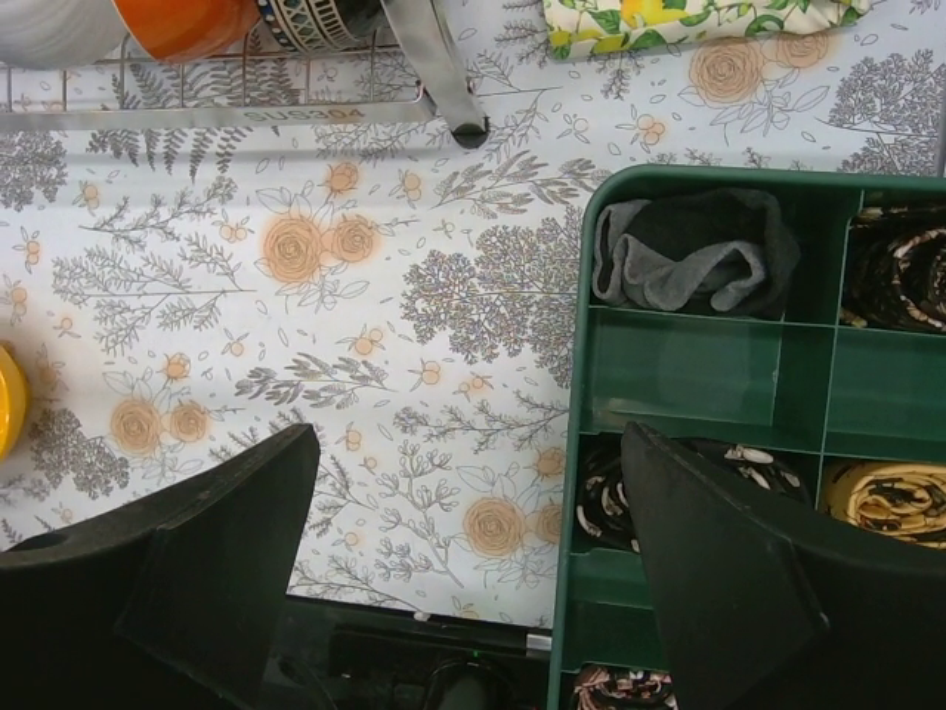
The forward offset of the green compartment tray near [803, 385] from the gripper's fingertips along the tool axis is 9.9 cm.
To be level with the lemon-print cloth near [586, 28], the gripper must still advance 25.7 cm.
To line the gripper up with the orange bowl near [179, 30], it needs to move 13.7 cm left.
The gripper's remaining advance to be level with the orange bowl near [179, 30] is 21.0 cm.
The lateral move that lines the hand up with the green compartment tray is 16.9 cm right.
Laterally, the lemon-print cloth near [586, 28] lies away from the gripper tips by 6.1 cm right.
